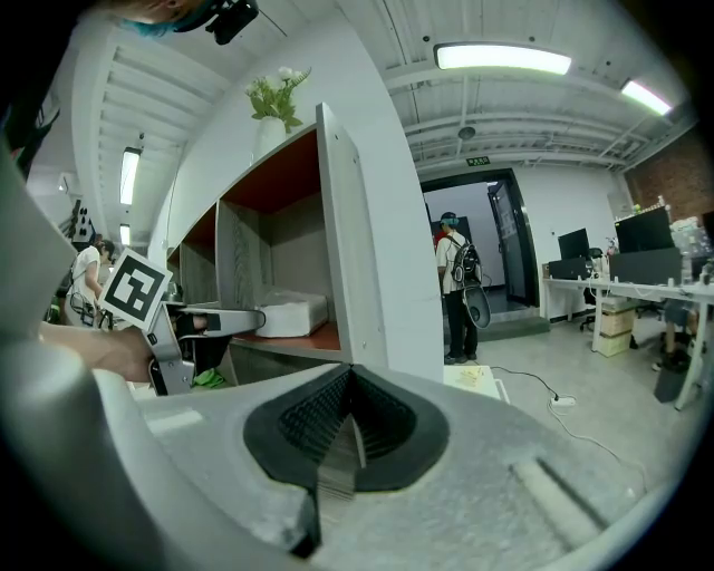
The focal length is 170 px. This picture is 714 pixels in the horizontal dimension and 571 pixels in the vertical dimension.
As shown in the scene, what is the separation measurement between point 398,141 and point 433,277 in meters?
0.25

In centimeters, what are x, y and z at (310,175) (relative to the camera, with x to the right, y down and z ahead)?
(-7.8, -18.5, 25.7)

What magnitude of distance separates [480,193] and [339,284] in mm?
4204

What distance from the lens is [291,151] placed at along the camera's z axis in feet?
0.63

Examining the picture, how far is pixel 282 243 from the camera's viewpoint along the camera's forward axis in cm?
35.8

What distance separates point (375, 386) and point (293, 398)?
0.04 metres

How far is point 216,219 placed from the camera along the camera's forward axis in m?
0.26

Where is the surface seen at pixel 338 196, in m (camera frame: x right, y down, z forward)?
(-0.019, -0.094, 0.172)

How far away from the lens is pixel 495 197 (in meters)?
2.63

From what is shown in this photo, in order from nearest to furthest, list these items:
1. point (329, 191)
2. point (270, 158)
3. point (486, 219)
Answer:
point (329, 191), point (270, 158), point (486, 219)

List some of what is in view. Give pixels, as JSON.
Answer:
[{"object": "person", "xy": [454, 288]}]

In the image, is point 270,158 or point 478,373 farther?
point 478,373

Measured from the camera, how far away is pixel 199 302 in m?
0.42

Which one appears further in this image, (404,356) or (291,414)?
(404,356)

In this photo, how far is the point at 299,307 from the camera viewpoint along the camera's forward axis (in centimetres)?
22.5

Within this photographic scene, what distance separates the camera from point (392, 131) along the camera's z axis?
25.2 cm

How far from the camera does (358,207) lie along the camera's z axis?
0.23 meters

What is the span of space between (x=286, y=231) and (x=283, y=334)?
0.23 meters
